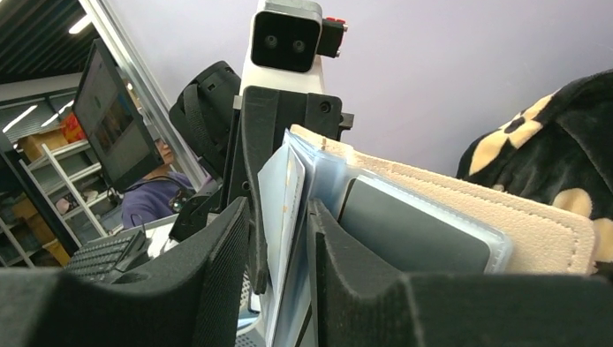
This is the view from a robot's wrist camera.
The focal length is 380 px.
From the viewpoint of this photo, pixel x=107, y=210 is 399.9cm away.
Pixel x=170, y=136 has a depth from the camera of 69.6cm.
Pixel x=411, y=149 is at a depth of 61.7cm.
Seen from the camera, pixel x=333, y=124 lies at a depth of 23.0cm.
Pixel x=317, y=14 is at a depth of 23.1cm.
Taking depth into account, pixel x=170, y=136 and pixel x=107, y=210 are 382.9cm apart.
Along the camera's viewing axis, pixel x=577, y=303 is 3.4cm out.
